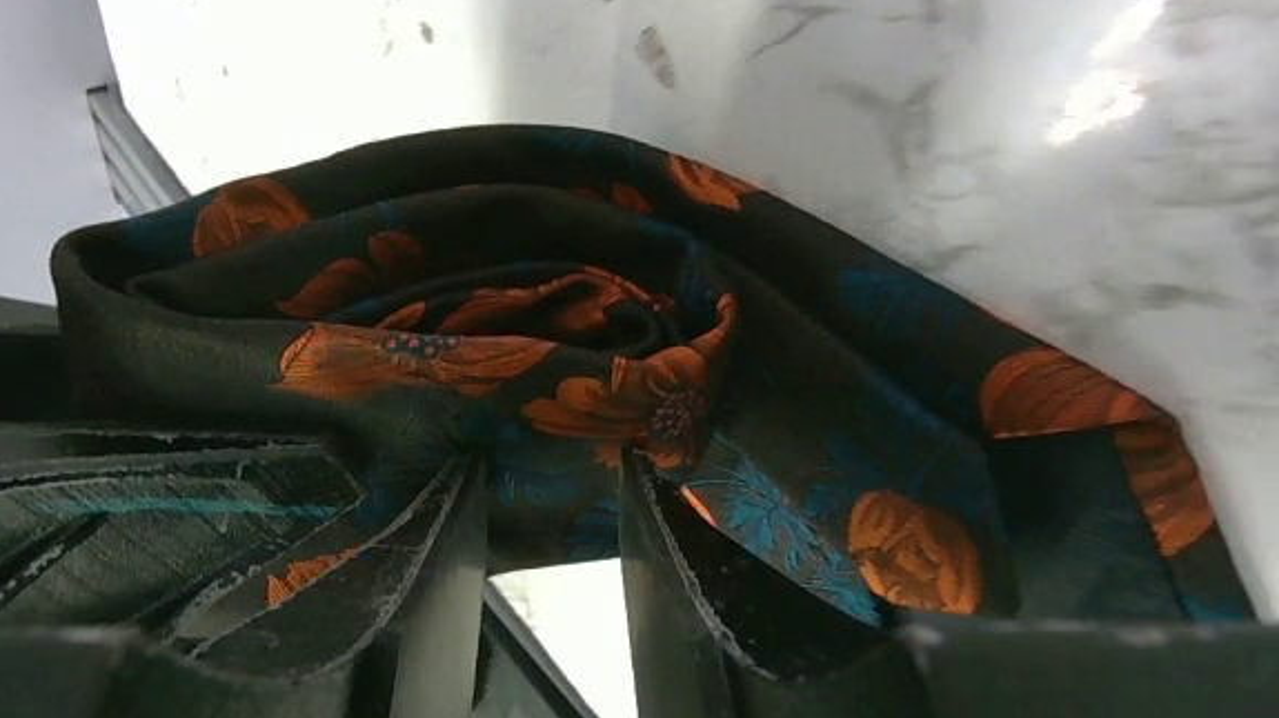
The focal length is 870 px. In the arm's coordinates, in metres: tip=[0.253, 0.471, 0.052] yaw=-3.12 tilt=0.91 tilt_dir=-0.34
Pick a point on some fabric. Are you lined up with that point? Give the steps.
Fabric: at (539, 301)
Where the gripper would land if lowered vertically: (552, 470)
Offset right in the image ≈ -0.008 m
Offset up in the image ≈ 0.028 m
Image right, in the arm's axes = (cos(yaw), sin(yaw)) = (cos(-3.12), sin(-3.12)) = (-1.000, -0.022)
Image up, in the arm's axes = (-sin(yaw), cos(yaw)) = (0.022, -1.000)
Move = offset right * image right + offset up * image up = -0.008 * (-1.000, -0.022) + 0.028 * (0.022, -1.000) = (0.009, -0.028) m
Target = tip + move = (0.253, 0.471) + (0.009, -0.028) = (0.262, 0.443) m
Distance to move = sqrt(0.009^2 + (-0.028)^2) = 0.029 m
Lined up (within 0.02 m)? 0.029 >= 0.02, so no
